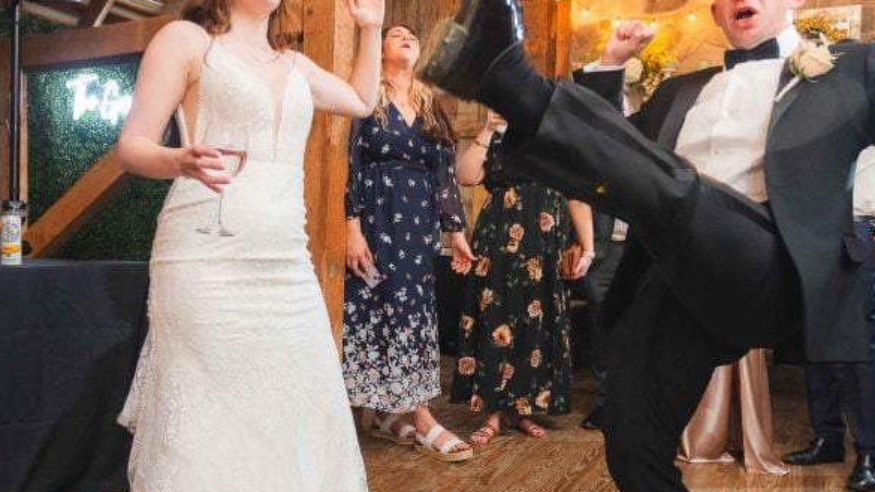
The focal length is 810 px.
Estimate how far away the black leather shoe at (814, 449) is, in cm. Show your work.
Edge pixels: (784, 456), (846, 449)
Actual size across the line of sight: about 26.5 cm
Size in pixels = sqrt((846 - 784)^2 + (456 - 449)^2) = 62 px
Distance = focal length * actual size / size in pixels = 810 * 26.5 / 62 = 346.2 cm
